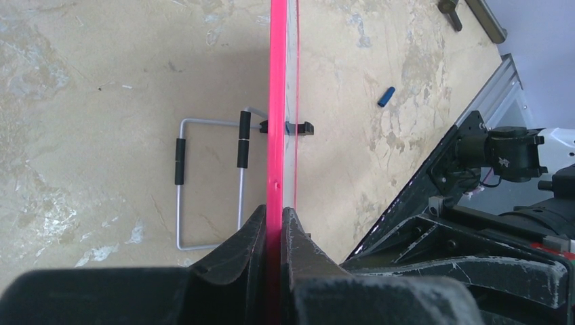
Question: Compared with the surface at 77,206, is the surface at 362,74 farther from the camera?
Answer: yes

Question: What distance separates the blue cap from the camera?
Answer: 48.5 cm

